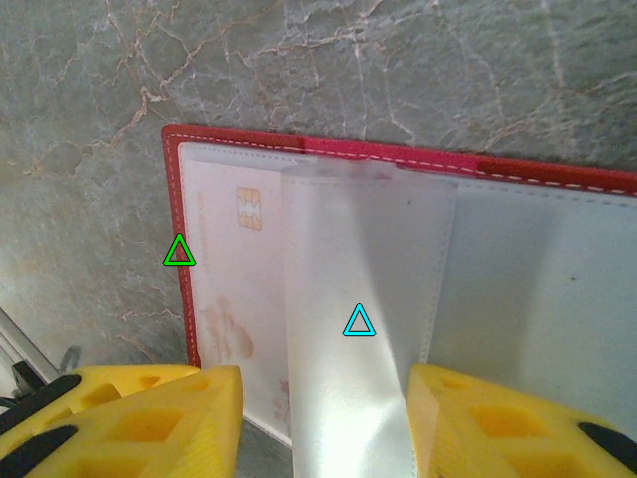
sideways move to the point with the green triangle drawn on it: 5.4 cm left
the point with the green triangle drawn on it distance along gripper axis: 6.0 cm
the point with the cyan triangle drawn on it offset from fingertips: 0.8 cm right, 1.7 cm up, 0.3 cm forward
